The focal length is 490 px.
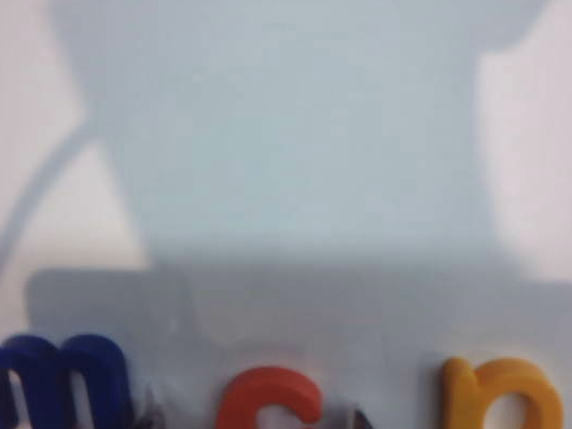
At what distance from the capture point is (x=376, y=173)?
0.091 metres

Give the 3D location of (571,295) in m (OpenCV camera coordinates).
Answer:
(0.056, 0.016, 0.094)

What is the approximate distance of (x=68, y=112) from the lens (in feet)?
0.306

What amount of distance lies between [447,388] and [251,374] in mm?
40

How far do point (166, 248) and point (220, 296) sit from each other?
0.015 metres

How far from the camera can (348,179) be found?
9.2 cm

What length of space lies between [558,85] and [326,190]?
44 mm

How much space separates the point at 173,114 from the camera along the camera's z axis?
0.092 meters

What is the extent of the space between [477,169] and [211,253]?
0.053 metres

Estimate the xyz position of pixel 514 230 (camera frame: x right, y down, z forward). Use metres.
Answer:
(0.043, 0.003, 0.092)

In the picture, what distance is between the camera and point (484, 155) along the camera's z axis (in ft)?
0.292

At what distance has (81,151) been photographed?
0.095 meters

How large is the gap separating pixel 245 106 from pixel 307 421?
65 mm

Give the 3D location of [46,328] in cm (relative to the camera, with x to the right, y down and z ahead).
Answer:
(-5.0, 2.4, 10.4)

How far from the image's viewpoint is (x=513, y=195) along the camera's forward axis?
0.090m

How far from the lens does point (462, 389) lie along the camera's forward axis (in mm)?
95

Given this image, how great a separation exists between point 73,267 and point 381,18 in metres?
0.076

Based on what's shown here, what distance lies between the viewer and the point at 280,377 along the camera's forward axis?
99 millimetres
